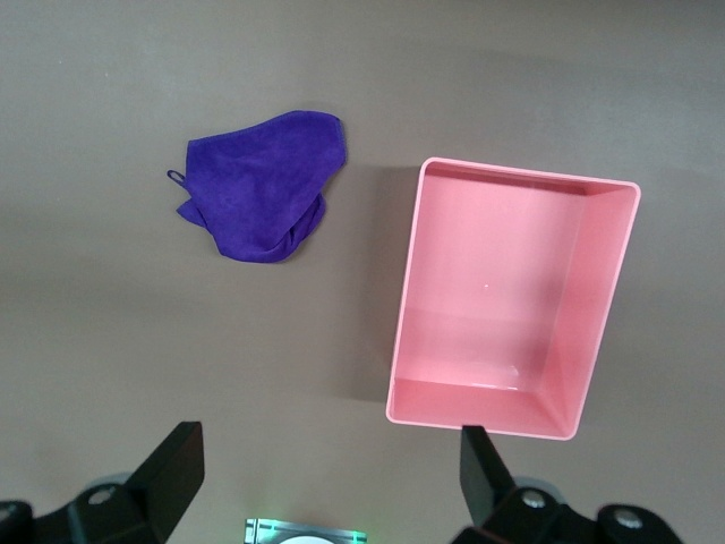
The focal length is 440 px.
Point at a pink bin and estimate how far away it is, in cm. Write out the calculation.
Location: (517, 249)
Endpoints: (404, 287), (606, 315)
Size in pixels = sqrt((606 - 404)**2 + (315 - 287)**2) = 204 px
True size ~ 24.9 cm
Distance = focal length * true size / size in pixels = 440 * 24.9 / 204 = 53.7 cm
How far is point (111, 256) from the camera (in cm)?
59.9
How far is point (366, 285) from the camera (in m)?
0.60
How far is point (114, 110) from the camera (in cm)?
55.1
